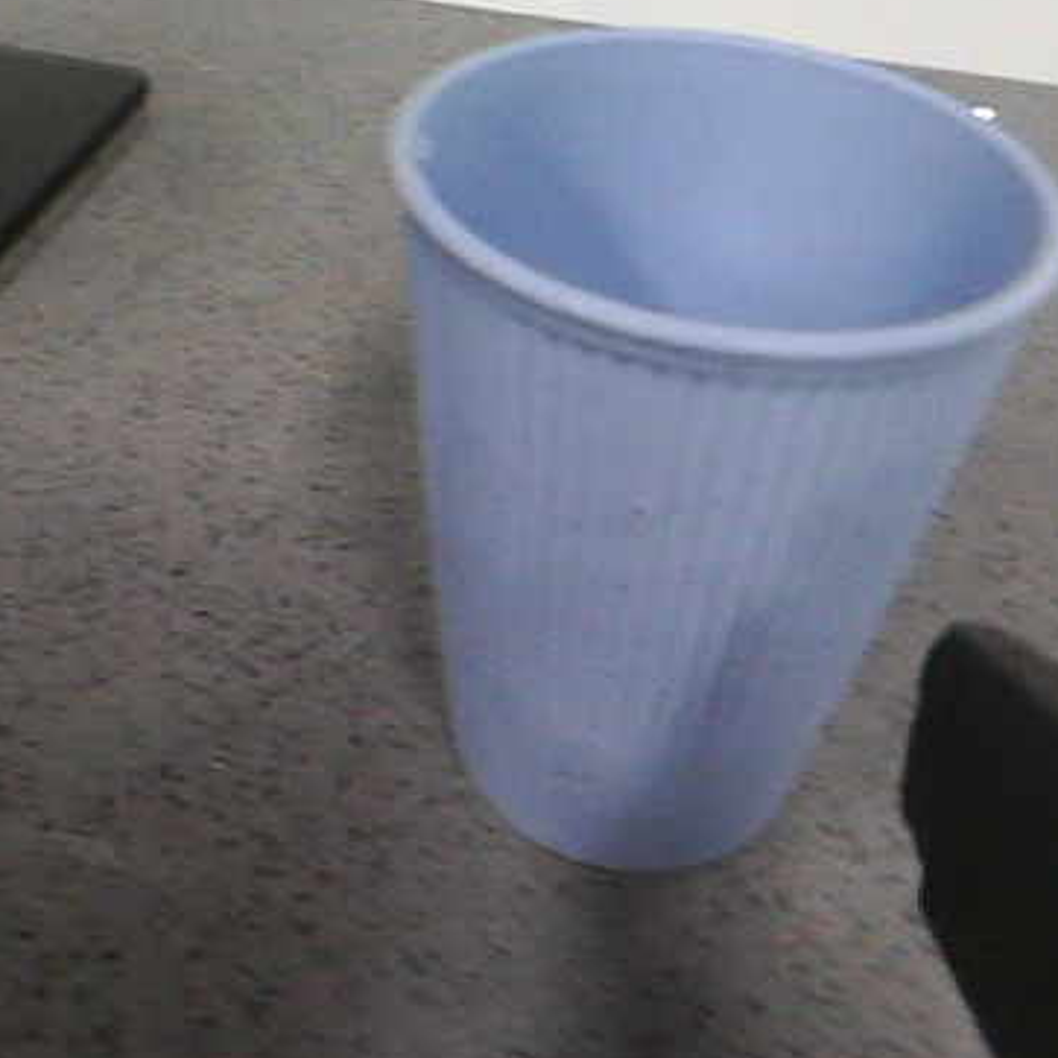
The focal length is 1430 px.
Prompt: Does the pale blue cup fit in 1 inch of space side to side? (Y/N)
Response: N

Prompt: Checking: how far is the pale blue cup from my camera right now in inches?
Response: approx. 6.0 inches

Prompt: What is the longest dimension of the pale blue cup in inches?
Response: approx. 4.2 inches

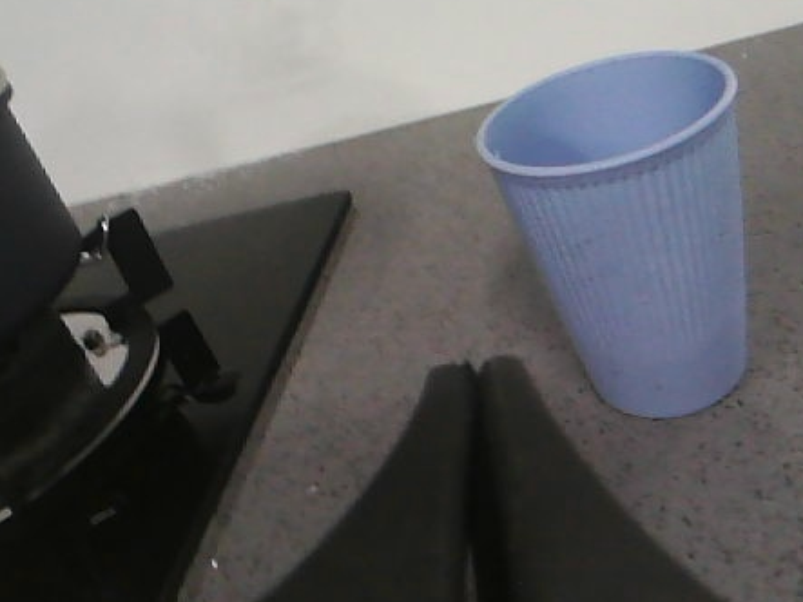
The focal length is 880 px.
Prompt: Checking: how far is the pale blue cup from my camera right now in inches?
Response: approx. 9.9 inches

